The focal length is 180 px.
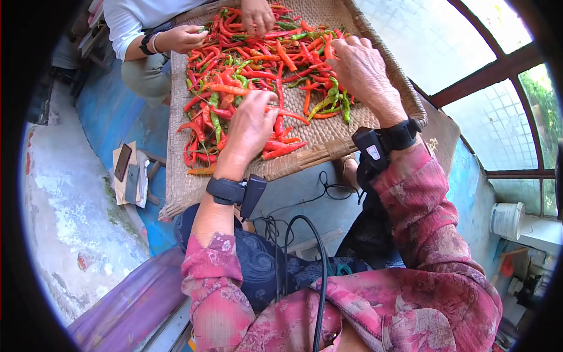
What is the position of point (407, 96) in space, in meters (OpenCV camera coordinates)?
(0.243, -0.184, 0.308)

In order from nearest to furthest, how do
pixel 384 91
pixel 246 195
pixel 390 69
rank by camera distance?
pixel 384 91 → pixel 246 195 → pixel 390 69

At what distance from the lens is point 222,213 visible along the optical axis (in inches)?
9.48

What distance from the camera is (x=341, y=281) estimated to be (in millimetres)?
273

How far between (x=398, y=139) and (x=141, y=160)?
33.23 inches

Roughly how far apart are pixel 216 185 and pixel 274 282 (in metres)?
0.252

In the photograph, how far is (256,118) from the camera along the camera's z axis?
0.842 feet

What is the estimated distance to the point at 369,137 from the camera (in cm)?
23.0

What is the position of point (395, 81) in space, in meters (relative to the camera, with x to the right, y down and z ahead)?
(0.228, -0.227, 0.321)

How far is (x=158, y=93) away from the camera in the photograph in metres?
0.428

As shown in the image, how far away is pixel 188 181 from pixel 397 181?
424 millimetres

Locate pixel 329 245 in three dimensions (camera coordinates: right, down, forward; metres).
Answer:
(0.140, 0.275, 0.714)

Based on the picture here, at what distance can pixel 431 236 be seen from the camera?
7.38 inches

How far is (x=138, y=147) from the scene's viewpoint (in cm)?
71.4

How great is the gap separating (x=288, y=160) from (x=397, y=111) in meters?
0.193

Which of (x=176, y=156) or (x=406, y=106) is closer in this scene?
(x=406, y=106)

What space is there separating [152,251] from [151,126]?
2.084 ft

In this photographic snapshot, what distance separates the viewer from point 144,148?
0.711 metres

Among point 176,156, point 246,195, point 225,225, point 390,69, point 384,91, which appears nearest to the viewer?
point 384,91

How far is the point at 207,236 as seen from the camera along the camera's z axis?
0.735ft

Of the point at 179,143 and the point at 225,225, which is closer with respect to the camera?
the point at 225,225

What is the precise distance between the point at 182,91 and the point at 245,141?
331 millimetres

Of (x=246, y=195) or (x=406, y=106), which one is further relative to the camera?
(x=406, y=106)
